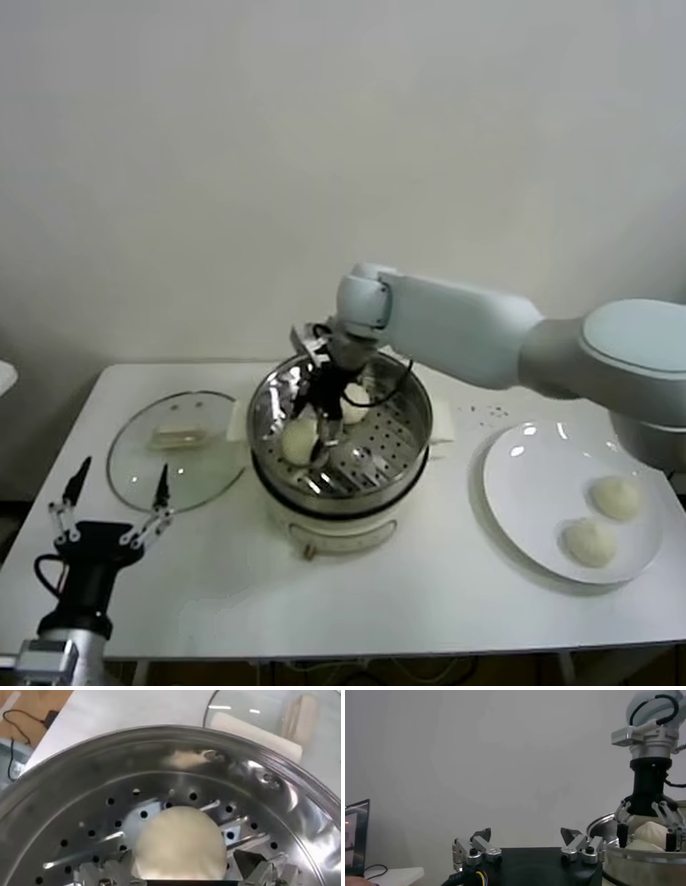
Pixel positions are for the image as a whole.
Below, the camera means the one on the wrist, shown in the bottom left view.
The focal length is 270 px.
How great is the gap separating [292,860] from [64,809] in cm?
20.6

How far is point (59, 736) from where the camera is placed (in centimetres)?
42.6

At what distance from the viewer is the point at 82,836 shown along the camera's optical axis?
0.238 m

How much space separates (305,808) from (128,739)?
0.146m

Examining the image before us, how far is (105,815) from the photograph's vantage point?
24.5cm

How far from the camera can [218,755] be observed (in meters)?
0.219

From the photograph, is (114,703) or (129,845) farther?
(114,703)

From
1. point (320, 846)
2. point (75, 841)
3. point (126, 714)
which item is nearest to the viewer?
point (320, 846)

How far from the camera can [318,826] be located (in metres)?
0.209

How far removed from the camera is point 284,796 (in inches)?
8.64

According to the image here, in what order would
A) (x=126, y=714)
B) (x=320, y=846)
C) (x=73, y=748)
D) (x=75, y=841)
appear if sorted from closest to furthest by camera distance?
(x=73, y=748)
(x=320, y=846)
(x=75, y=841)
(x=126, y=714)

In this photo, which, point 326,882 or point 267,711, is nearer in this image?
point 326,882

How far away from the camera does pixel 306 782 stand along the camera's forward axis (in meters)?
0.200

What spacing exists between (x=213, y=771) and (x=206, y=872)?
8.4cm

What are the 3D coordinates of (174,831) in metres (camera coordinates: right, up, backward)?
(0.003, -0.033, -0.207)

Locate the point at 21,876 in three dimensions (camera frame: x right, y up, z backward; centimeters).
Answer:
(-12.2, -7.2, -21.9)

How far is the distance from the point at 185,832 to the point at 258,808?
0.076m

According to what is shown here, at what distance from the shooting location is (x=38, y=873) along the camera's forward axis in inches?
8.88

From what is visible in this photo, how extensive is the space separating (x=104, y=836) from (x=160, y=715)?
0.867 feet

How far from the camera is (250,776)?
0.224 metres

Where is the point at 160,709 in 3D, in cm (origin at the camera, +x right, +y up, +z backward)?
(-1.6, 12.9, -44.7)

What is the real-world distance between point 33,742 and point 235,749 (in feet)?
4.068

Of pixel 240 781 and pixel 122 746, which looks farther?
pixel 240 781
